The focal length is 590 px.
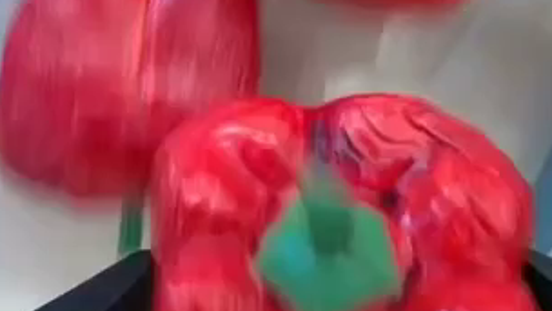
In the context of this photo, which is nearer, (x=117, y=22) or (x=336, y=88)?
(x=117, y=22)

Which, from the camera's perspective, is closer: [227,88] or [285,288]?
[285,288]

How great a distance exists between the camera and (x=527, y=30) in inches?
7.49

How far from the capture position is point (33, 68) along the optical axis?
122 mm

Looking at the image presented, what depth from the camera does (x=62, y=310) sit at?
0.263 feet

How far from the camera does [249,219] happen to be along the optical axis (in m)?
0.088

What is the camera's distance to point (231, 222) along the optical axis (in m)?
0.088

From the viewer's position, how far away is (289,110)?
0.097 m

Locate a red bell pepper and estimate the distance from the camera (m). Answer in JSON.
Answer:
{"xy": [349, 295], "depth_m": 0.085}

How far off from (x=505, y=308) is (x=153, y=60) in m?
0.081

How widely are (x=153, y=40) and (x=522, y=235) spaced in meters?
0.079

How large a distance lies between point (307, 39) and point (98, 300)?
0.121 metres

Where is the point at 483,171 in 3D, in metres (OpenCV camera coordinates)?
(0.033, 0.003, 0.092)

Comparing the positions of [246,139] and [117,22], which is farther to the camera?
[117,22]

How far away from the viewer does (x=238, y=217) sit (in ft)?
0.290

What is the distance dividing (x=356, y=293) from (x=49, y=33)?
81mm

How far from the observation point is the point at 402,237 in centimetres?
8.8

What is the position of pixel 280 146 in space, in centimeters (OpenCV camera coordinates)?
(0.1, -0.1, 9.2)
